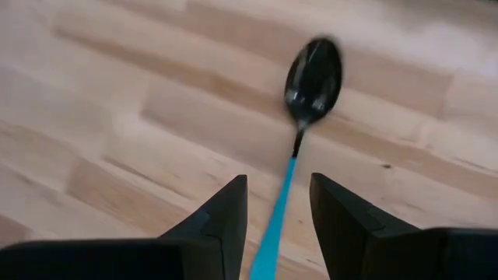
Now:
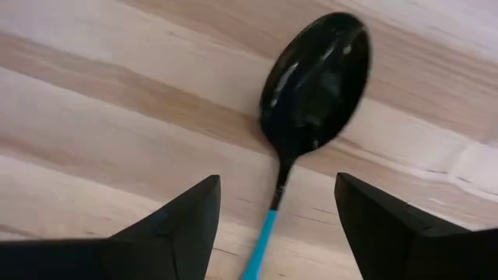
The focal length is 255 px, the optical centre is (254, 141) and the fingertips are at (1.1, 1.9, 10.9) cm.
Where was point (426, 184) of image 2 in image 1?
[403, 149]
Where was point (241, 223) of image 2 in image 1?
[271, 172]
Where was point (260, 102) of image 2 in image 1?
[284, 90]
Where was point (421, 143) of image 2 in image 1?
[393, 119]
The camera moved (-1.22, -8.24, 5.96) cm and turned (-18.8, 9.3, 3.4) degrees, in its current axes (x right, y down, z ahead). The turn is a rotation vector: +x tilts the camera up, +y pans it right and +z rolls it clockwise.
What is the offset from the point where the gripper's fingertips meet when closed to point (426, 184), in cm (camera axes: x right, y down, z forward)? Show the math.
In image 1: (403, 149)
Lens distortion: small
Without the rotation = (403, 149) rotated by (18.8, -9.3, -3.4) degrees = (355, 58)
Parallax in y = 58 - 184 = -126 px
Pixels from centre = 58 - 141 = -83 px
Depth = (focal length × move down - pixels from centre × move ahead) / parallax = (255 × (-8.24) - (-83) × 5.96) / (-126) = (-2101.2 - (-494.68)) / (-126) = -1606.52 / (-126) = 12.8 cm
Right of the camera = (x - centre x) × depth / focal length = (426 - 254) × 12.8 / 255 = 8.6 cm
Down from the camera = (y - centre y) × depth / focal length = (184 - 141) × 12.8 / 255 = 2.2 cm
Offset = (right, down, depth) - fingertips = (8.6, 2.2, 12.8) - (1.1, 1.9, 10.9) = (7.5, 0.3, 1.9) cm
If I closed now, would that point be between the fingertips? no
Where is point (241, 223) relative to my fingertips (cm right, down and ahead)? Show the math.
In image 1: (271, 172)
Lens distortion: small
Without the rotation = (271, 172) rotated by (18.8, -9.3, -3.4) degrees = (228, 87)
Parallax in y = 87 - 223 = -136 px
Pixels from centre = 87 - 141 = -54 px
Depth = (focal length × move down - pixels from centre × move ahead) / parallax = (255 × (-8.24) - (-54) × 5.96) / (-136) = (-2101.2 - (-321.84)) / (-136) = -1779.36 / (-136) = 13.1 cm
Right of the camera = (x - centre x) × depth / focal length = (241 - 254) × 13.1 / 255 = -0.7 cm
Down from the camera = (y - centre y) × depth / focal length = (223 - 141) × 13.1 / 255 = 4.2 cm
Offset = (right, down, depth) - fingertips = (-0.7, 4.2, 13.1) - (1.1, 1.9, 10.9) = (-1.8, 2.3, 2.2) cm
If I closed now, would that point be between the fingertips? no
